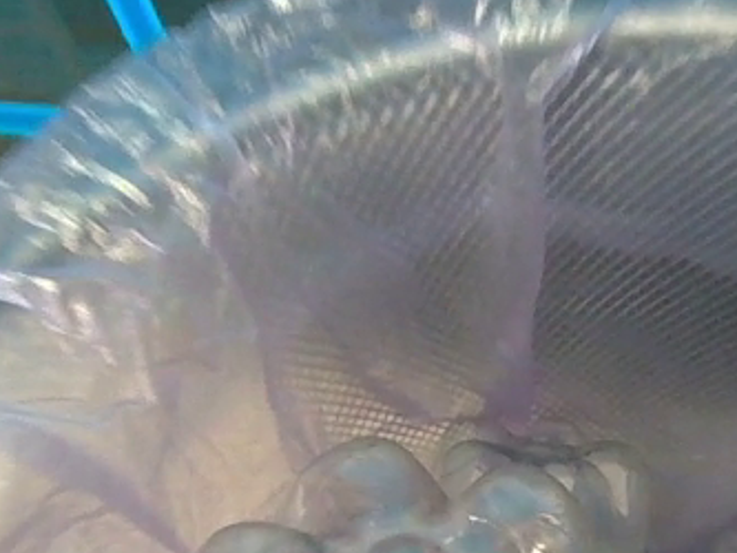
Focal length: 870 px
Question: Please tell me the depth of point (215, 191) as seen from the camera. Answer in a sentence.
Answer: The camera sees point (215, 191) at a depth of 15.2 centimetres.

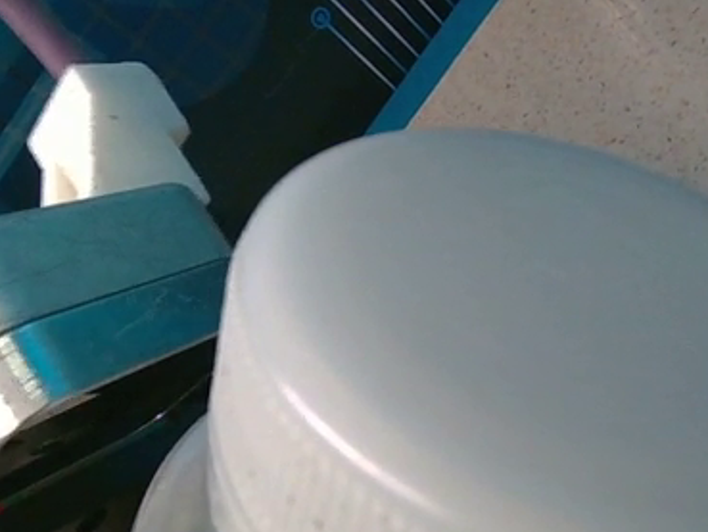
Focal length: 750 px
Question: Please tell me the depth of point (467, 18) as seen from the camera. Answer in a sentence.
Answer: The camera sees point (467, 18) at a depth of 68.3 centimetres.

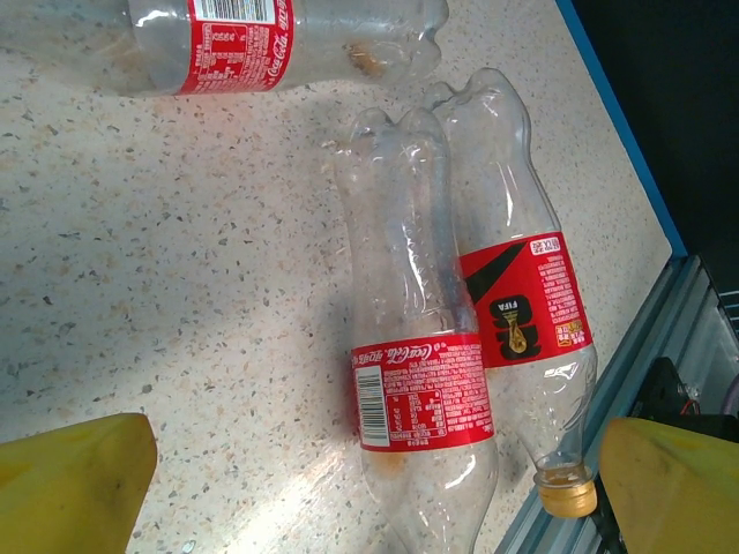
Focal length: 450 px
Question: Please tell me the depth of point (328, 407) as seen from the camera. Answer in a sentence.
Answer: The camera sees point (328, 407) at a depth of 21.9 centimetres.

